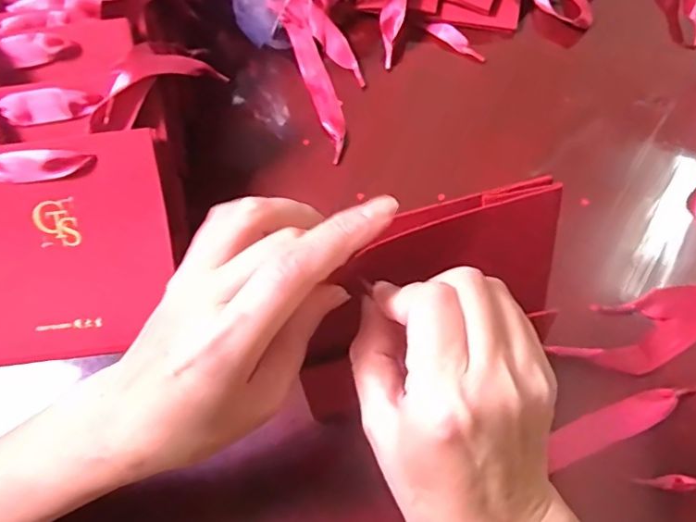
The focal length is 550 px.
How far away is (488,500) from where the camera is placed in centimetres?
19.8

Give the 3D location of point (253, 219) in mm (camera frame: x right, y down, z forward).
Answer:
(-38, -16, 220)

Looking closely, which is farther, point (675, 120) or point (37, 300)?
point (675, 120)

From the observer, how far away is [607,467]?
319 millimetres

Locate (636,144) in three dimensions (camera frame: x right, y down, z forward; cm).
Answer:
(22.0, -8.9, 41.9)

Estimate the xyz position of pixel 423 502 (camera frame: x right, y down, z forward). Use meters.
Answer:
(0.028, 0.090, 0.206)

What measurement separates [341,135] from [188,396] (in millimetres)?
277

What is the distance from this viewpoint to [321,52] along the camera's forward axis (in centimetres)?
47.4

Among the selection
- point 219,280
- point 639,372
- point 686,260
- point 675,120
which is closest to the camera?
point 219,280

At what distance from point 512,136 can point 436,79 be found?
84 millimetres

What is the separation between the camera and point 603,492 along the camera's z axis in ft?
1.031

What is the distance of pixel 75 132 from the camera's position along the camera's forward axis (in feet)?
1.158

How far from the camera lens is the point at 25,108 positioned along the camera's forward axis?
1.180 ft

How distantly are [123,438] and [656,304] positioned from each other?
32.2 centimetres

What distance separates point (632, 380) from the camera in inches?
13.50

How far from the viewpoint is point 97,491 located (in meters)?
0.234

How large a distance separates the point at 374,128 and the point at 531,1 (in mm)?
205

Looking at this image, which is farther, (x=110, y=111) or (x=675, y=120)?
(x=675, y=120)

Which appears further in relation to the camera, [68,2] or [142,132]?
[68,2]

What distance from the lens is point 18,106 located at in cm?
35.9

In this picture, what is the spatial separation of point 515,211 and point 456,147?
0.180 meters

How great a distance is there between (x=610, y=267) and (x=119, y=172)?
32.8 cm

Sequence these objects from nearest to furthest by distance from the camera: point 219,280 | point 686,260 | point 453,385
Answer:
point 453,385 < point 219,280 < point 686,260
